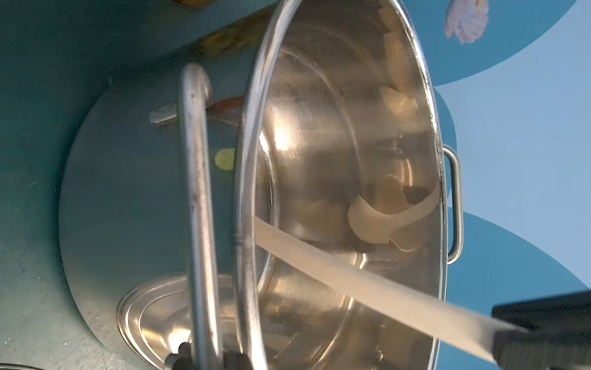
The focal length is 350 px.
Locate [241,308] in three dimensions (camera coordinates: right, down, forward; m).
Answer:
(-0.016, 0.031, 0.097)

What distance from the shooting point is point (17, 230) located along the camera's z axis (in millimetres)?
186

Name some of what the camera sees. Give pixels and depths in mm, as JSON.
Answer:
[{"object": "pot", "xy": [129, 203], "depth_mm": 160}]

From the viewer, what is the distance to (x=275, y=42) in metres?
0.11

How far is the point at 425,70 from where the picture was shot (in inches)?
10.42

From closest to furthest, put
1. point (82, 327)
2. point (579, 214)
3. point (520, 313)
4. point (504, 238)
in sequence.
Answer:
point (520, 313) → point (82, 327) → point (579, 214) → point (504, 238)

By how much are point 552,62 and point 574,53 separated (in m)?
0.03

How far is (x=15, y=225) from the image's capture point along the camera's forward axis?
0.19m

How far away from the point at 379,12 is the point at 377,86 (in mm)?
68

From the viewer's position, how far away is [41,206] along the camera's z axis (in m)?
0.20

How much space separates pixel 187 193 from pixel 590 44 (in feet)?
2.42

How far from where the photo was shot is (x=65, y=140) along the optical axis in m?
0.21

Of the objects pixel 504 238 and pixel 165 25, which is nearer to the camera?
pixel 165 25

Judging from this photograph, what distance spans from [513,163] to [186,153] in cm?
73.0

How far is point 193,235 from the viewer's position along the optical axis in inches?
3.55

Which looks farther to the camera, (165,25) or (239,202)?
(165,25)

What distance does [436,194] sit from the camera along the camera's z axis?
0.30 meters

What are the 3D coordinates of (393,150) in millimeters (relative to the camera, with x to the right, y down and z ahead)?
(75, -28, 309)
